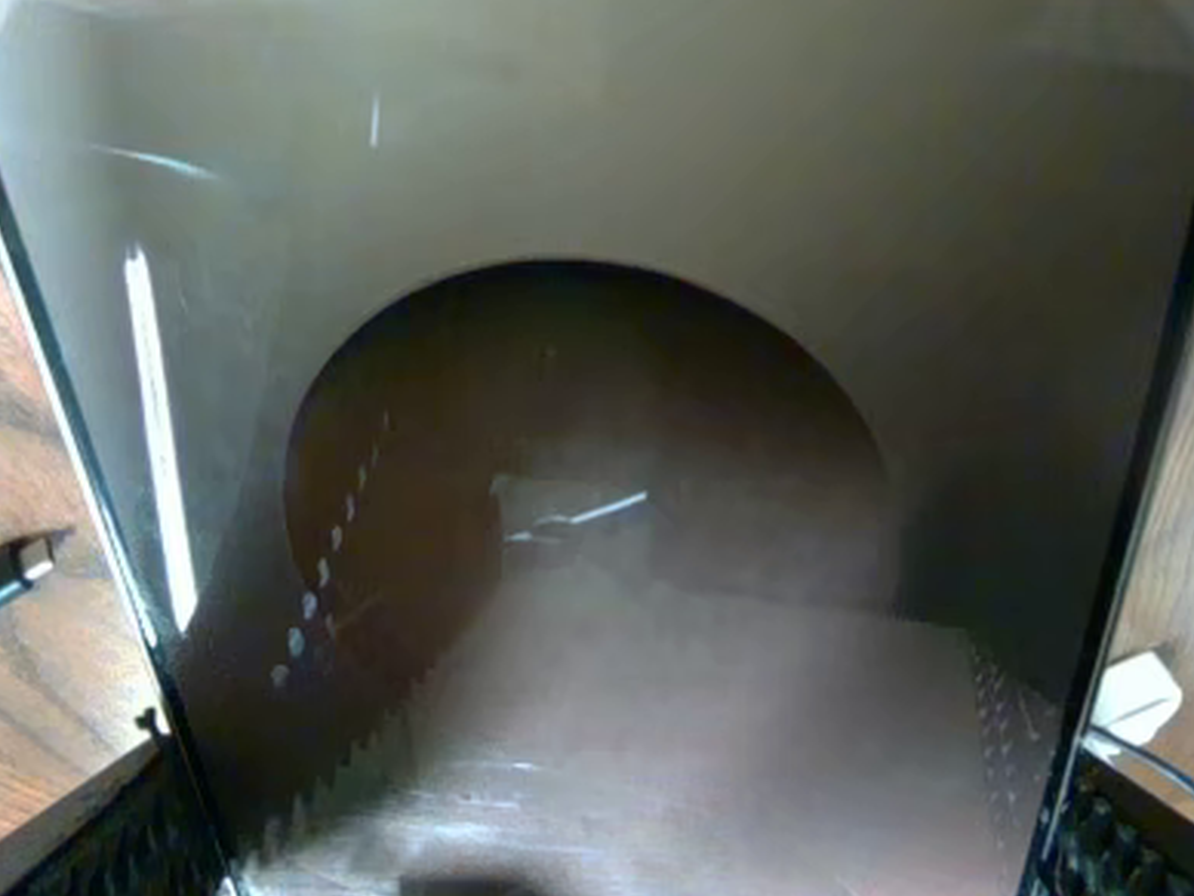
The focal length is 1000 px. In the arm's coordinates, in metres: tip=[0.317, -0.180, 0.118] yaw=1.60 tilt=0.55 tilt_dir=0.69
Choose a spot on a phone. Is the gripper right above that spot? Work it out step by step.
Phone: pixel (632, 352)
Going straight down, the gripper lands at: (628, 798)
Error right in the picture ≈ 0.007 m
Error up in the picture ≈ 0.039 m
Picture right, in the arm's axes = (cos(yaw), sin(yaw)) = (cos(1.60), sin(1.60)) = (-0.029, 1.000)
Picture up, in the arm's axes = (-sin(yaw), cos(yaw)) = (-1.000, -0.029)
Move = error right * picture right + error up * picture up = 0.007 * (-0.029, 1.000) + 0.039 * (-1.000, -0.029) = (-0.039, 0.006) m
New position = tip + move = (0.317, -0.180) + (-0.039, 0.006) = (0.278, -0.174) m
Distance to move = sqrt((-0.039)^2 + 0.006^2) = 0.039 m
Lined up (within 0.02 m)? 0.039 >= 0.02, so no
